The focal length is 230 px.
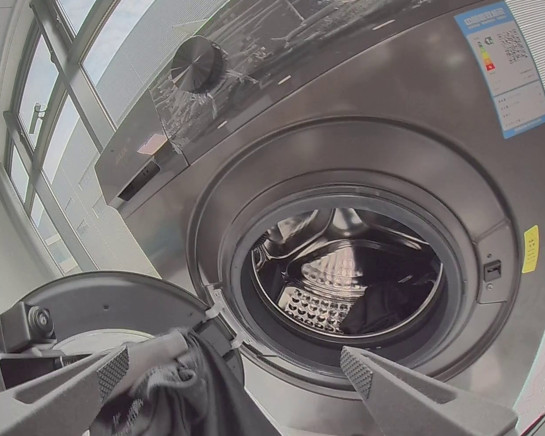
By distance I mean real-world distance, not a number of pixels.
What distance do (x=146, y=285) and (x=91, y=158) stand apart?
1649 mm

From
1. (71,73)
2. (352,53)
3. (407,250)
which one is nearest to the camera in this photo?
(352,53)

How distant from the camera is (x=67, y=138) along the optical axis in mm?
1364

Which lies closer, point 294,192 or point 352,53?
point 352,53

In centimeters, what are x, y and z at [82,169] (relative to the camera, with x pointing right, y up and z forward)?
(-148.9, 42.3, 142.5)

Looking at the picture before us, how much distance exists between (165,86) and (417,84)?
256mm

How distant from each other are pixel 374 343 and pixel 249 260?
270 mm

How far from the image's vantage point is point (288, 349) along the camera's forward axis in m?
0.363

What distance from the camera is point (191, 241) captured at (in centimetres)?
32.1

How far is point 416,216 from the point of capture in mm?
210

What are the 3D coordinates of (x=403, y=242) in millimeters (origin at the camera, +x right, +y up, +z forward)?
(308, -52, 510)

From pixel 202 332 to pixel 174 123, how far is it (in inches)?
11.83

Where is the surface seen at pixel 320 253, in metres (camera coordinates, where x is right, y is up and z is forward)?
(0.128, -0.092, 0.603)

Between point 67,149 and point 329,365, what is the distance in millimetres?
2256

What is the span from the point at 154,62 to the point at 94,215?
4.523 feet

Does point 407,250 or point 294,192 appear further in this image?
point 407,250

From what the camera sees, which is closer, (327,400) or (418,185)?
(418,185)

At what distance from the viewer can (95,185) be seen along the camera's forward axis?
56.73 inches

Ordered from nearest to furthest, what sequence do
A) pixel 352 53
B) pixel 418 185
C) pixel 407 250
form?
pixel 352 53 → pixel 418 185 → pixel 407 250

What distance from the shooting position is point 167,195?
0.293 metres

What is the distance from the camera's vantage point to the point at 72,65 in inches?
40.21

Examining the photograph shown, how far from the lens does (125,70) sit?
1021 mm

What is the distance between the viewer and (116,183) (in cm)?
30.9
